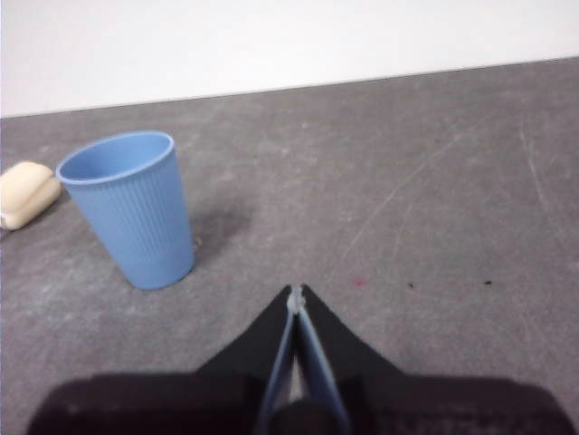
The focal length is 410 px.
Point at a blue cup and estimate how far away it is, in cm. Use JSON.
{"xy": [121, 178], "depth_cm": 26.7}
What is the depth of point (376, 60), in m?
0.692
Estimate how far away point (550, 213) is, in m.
0.337
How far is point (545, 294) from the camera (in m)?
0.270
